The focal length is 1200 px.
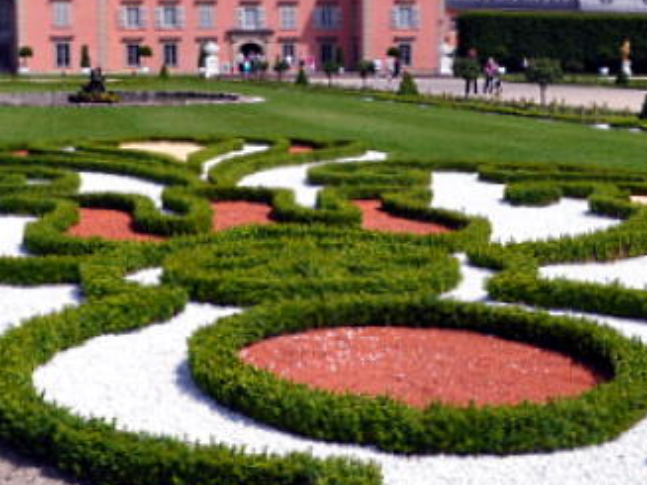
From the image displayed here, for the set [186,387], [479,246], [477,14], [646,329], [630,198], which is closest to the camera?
[186,387]

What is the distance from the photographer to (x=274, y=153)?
16.8m

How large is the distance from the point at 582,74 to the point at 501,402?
64572 mm

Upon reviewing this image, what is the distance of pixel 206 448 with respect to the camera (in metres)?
5.35

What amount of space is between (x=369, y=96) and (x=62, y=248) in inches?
1284

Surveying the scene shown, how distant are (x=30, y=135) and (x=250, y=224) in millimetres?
12261

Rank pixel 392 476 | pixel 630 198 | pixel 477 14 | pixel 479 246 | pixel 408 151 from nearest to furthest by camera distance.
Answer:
1. pixel 392 476
2. pixel 479 246
3. pixel 630 198
4. pixel 408 151
5. pixel 477 14

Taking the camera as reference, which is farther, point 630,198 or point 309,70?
point 309,70

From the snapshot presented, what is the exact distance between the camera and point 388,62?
65180mm

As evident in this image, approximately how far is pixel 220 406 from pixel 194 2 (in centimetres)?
6860

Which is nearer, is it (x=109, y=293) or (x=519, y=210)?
(x=109, y=293)

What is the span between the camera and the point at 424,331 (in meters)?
8.04

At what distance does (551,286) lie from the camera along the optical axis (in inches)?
344

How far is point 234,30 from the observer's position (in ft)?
241

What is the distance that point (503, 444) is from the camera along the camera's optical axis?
575 cm

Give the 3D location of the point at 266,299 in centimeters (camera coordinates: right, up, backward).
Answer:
(-41, -41, -863)

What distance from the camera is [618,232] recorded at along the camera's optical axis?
10.8 m

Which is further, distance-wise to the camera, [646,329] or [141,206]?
[141,206]

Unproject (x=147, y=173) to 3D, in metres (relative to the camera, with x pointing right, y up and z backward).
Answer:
(-2.21, 0.87, -15.25)

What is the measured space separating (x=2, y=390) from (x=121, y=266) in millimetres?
3488

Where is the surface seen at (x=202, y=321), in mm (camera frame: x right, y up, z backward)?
(-828, -544, -8332)

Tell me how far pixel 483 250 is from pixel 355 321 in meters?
2.41

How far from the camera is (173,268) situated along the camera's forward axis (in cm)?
926
